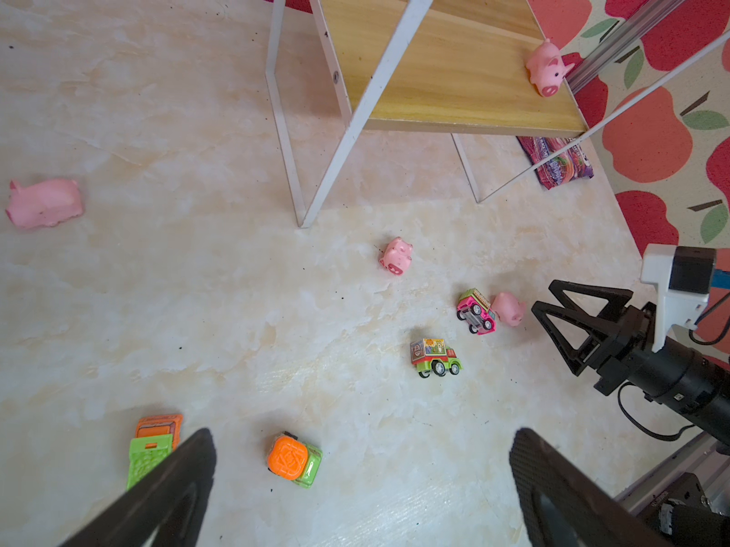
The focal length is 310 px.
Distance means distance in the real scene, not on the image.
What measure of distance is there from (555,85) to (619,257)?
434 millimetres

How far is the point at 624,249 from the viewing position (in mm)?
600

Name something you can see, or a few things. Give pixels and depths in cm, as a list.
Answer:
- orange car (294, 459): 24.8 cm
- green car (147, 455): 21.9 cm

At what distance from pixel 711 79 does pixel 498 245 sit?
0.525 meters

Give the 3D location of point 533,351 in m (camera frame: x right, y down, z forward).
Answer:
(0.235, 0.101, 0.429)

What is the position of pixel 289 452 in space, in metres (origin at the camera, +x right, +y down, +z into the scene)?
(-0.060, 0.133, 0.247)

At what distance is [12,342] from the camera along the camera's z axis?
0.229 meters

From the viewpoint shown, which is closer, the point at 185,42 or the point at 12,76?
the point at 12,76

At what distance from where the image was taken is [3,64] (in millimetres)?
277

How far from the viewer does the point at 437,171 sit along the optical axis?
1.505ft

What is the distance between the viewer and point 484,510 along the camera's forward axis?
0.335 metres

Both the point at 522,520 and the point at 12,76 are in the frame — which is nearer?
the point at 12,76

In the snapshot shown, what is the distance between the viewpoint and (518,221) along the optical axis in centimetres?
49.9

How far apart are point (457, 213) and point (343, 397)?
290 mm

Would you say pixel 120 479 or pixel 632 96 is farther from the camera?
pixel 632 96

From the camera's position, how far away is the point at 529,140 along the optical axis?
551 mm

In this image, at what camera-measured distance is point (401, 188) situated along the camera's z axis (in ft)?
1.379

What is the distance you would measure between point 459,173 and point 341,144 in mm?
305
